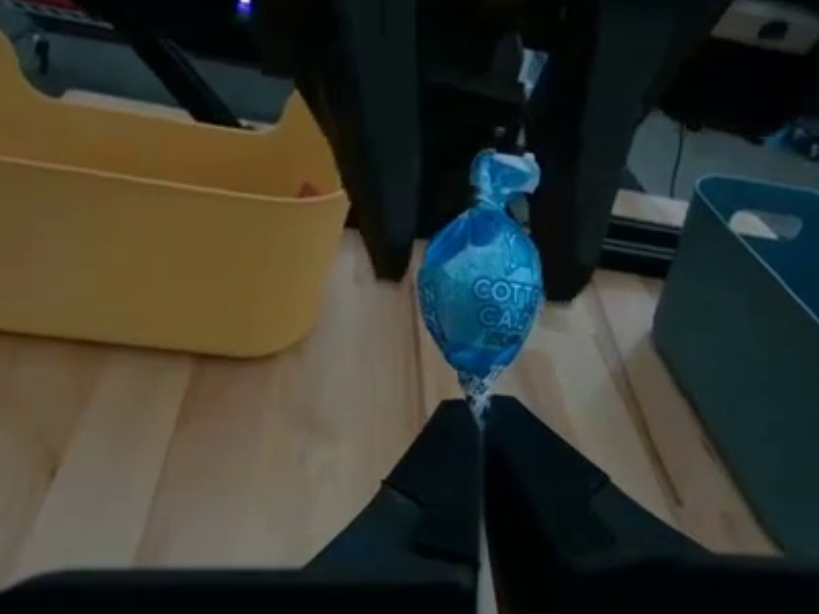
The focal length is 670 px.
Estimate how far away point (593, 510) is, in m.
0.068
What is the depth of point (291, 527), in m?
0.313
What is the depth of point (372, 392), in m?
0.398
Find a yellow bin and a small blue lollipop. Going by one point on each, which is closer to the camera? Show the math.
Yellow bin: at (54, 217), depth ≈ 31.4 cm
Small blue lollipop: at (480, 274), depth ≈ 10.2 cm
Depths: 10.2 < 31.4
Closer: small blue lollipop
